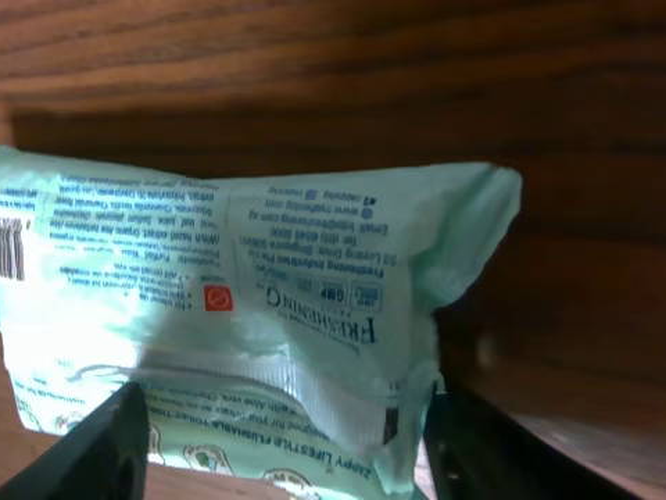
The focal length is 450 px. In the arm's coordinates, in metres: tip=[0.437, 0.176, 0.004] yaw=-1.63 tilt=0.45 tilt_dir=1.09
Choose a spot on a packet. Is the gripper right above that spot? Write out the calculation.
Packet: pixel (242, 292)
Going straight down, the gripper lands at: (269, 413)
Gap right in the image ≈ -0.001 m
Gap up in the image ≈ 0.029 m
Image right, in the arm's axes = (cos(yaw), sin(yaw)) = (cos(-1.63), sin(-1.63)) = (-0.059, -0.998)
Image up, in the arm's axes = (-sin(yaw), cos(yaw)) = (0.998, -0.059)
Move = gap right · image right + gap up · image up = -0.001 · (-0.059, -0.998) + 0.029 · (0.998, -0.059) = (0.029, -0.001) m
Goal = tip + move = (0.437, 0.176) + (0.029, -0.001) = (0.466, 0.175) m
Distance to move = √(0.029² + (-0.001)²) = 0.029 m
Lined up (within 0.02 m)? 0.029 ≥ 0.02, so no
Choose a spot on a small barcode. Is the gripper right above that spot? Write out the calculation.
Small barcode: pixel (2, 228)
Going straight down, the gripper lands at: (269, 413)
Gap right in the image ≈ -0.057 m
Gap up in the image ≈ 0.037 m
Image right, in the arm's axes = (cos(yaw), sin(yaw)) = (cos(-1.63), sin(-1.63)) = (-0.059, -0.998)
Image up, in the arm's axes = (-sin(yaw), cos(yaw)) = (0.998, -0.059)
Move = gap right · image right + gap up · image up = -0.057 · (-0.059, -0.998) + 0.037 · (0.998, -0.059) = (0.040, 0.055) m
Goal = tip + move = (0.437, 0.176) + (0.040, 0.055) = (0.477, 0.231) m
Distance to move = √(0.040² + 0.055²) = 0.068 m
Lined up (within 0.02 m)? 0.068 ≥ 0.02, so no
